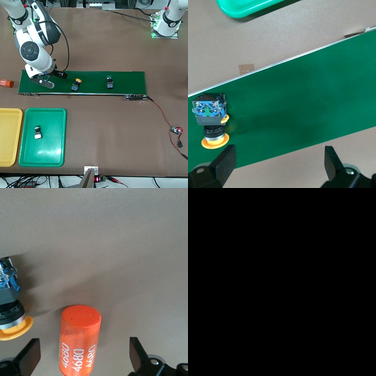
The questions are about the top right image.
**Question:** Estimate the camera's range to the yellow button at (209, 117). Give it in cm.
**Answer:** 22.2 centimeters.

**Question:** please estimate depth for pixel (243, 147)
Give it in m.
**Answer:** 0.260 meters.

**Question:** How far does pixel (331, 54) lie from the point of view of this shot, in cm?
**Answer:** 20.7 centimeters.

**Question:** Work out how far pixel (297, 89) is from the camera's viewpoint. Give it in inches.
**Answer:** 8.9 inches.

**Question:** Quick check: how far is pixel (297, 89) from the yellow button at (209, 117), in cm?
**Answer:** 13.3 centimeters.

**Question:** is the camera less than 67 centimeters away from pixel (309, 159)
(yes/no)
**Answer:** Yes.

